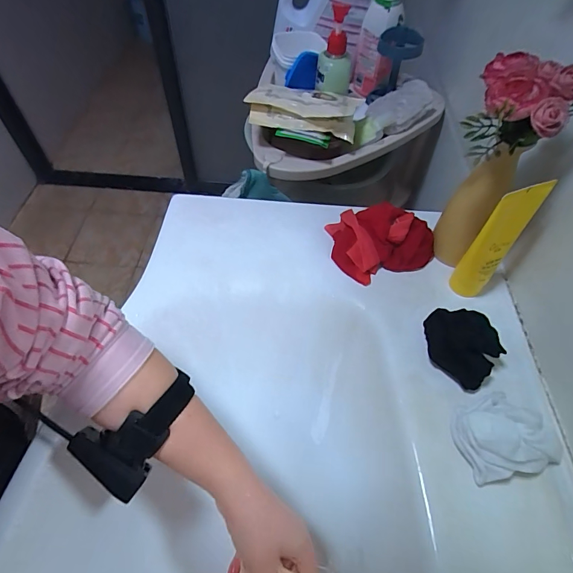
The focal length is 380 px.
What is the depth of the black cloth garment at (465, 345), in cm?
40.1
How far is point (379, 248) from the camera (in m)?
0.46
